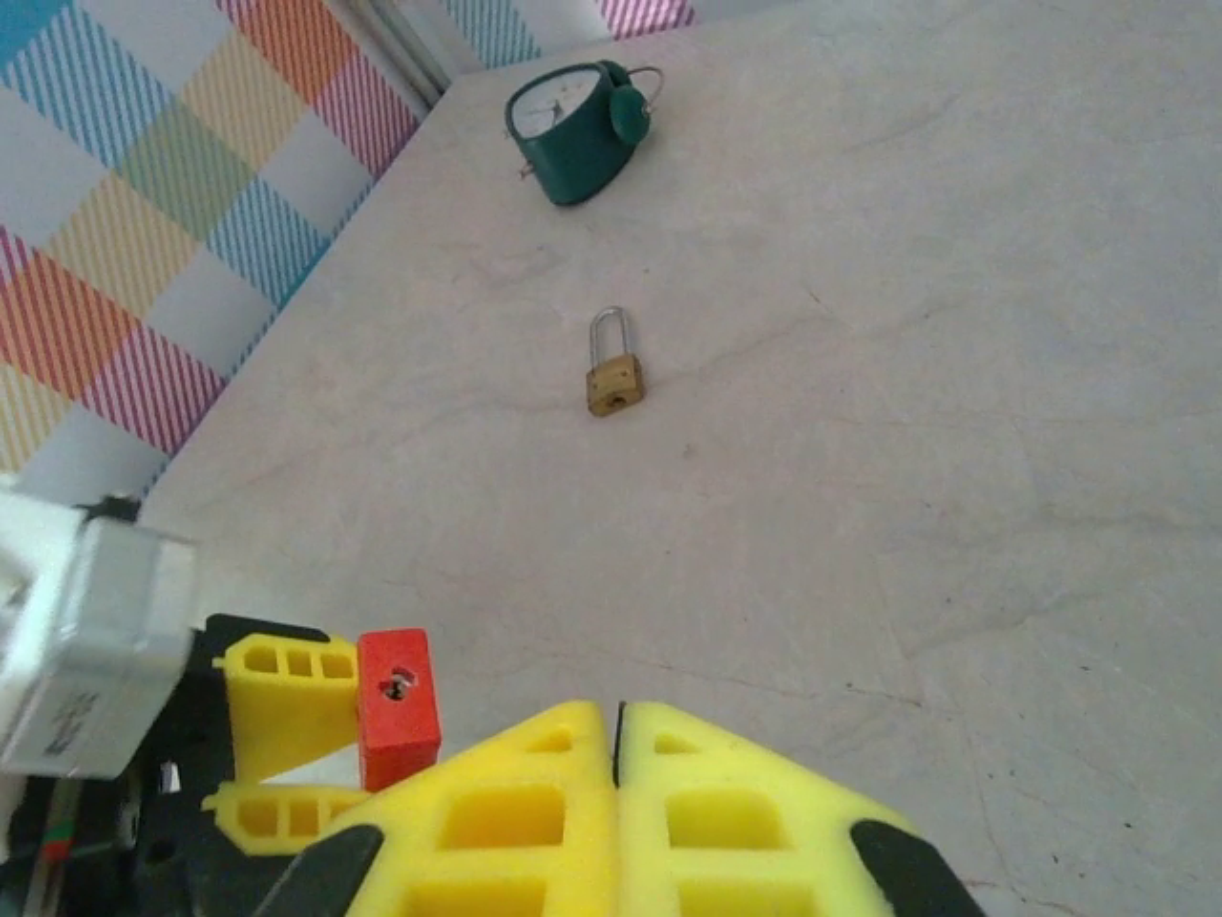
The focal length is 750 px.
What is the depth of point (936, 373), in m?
0.315
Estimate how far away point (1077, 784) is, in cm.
22.1
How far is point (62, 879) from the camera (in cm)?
16.8
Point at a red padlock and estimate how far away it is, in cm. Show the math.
Pixel: (398, 703)
Endpoints: (357, 712), (435, 707)
Apparent size = sqrt((435 - 357)^2 + (712 - 707)^2) = 78 px
Actual size: about 2.1 cm
Distance from the camera = focal length * actual size / apparent size = 750 * 2.1 / 78 = 20.2 cm
